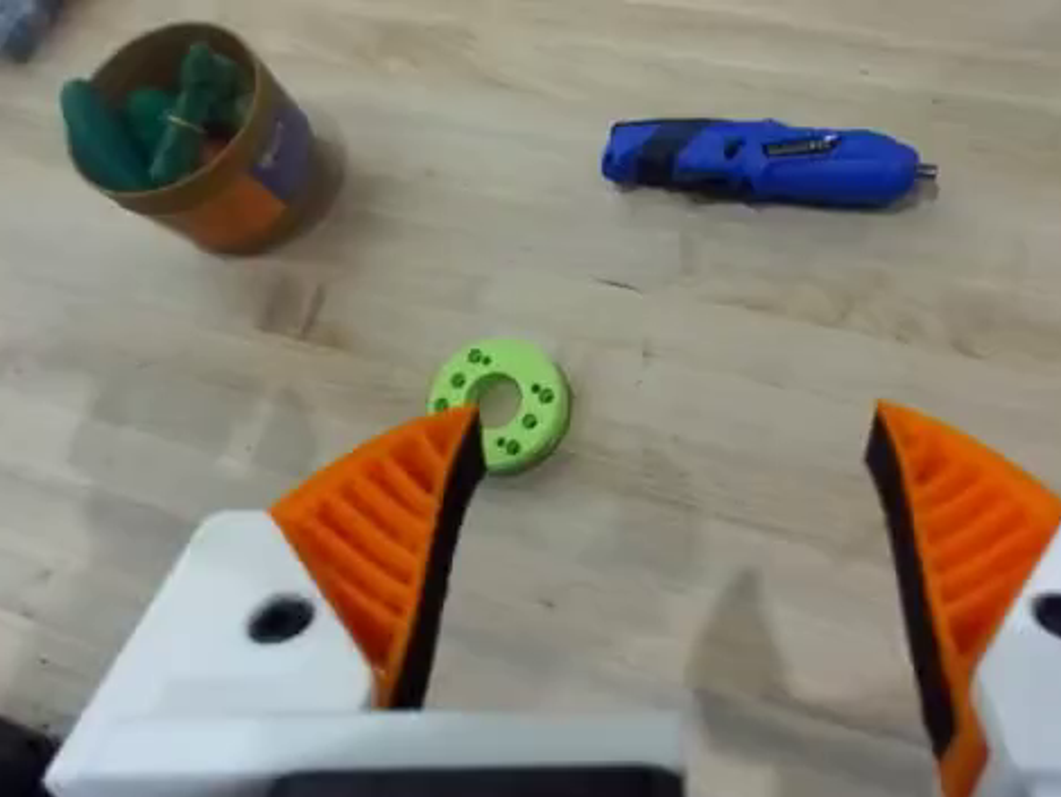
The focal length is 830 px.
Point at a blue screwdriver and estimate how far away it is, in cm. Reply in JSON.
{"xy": [765, 159], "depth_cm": 52.8}
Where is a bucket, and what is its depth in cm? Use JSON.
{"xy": [238, 202], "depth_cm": 56.5}
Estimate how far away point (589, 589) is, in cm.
50.4
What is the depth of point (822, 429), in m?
0.511
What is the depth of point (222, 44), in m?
0.576
